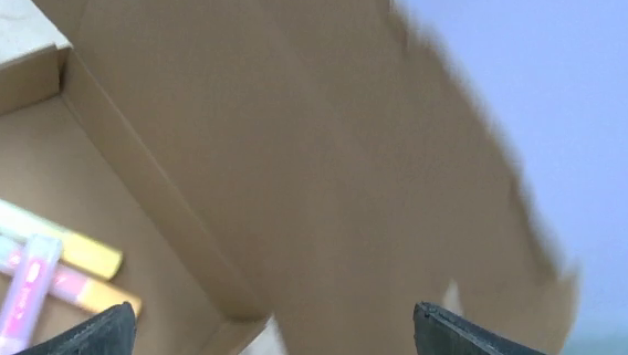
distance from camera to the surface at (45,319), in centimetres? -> 34.3 cm.
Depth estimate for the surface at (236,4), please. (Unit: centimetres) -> 22.4 cm.
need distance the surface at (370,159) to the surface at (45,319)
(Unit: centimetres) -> 28.6 cm.
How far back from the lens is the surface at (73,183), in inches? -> 15.8 in.
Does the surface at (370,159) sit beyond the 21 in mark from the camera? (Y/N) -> N.
